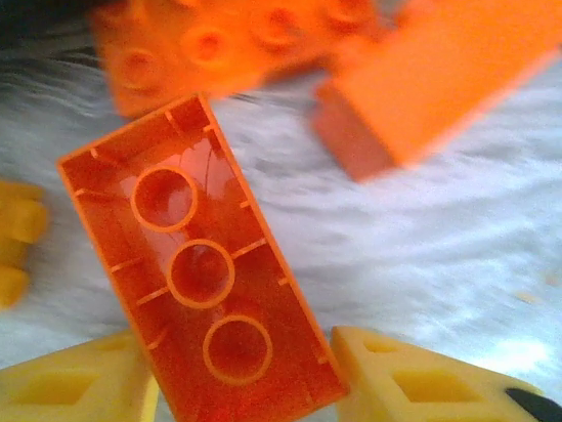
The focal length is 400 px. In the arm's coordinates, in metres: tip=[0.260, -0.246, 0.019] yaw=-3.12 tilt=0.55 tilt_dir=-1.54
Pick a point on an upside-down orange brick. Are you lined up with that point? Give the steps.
Upside-down orange brick: pixel (199, 280)
Spot straight below the gripper: (245, 349)
Error right in the image ~ -0.009 m
Error up in the image ~ 0.018 m
Image right, in the arm's axes = (cos(yaw), sin(yaw)) = (cos(-3.12), sin(-3.12)) = (-1.000, -0.022)
Image up, in the arm's axes = (-sin(yaw), cos(yaw)) = (0.022, -1.000)
Move = error right * image right + error up * image up = -0.009 * (-1.000, -0.022) + 0.018 * (0.022, -1.000) = (0.009, -0.018) m
New position = tip + move = (0.260, -0.246) + (0.009, -0.018) = (0.269, -0.264) m
Length of the move = sqrt(0.009**2 + (-0.018)**2) = 0.02012 m
Lined up (within 0.02 m)? 0.02012 >= 0.02, so no
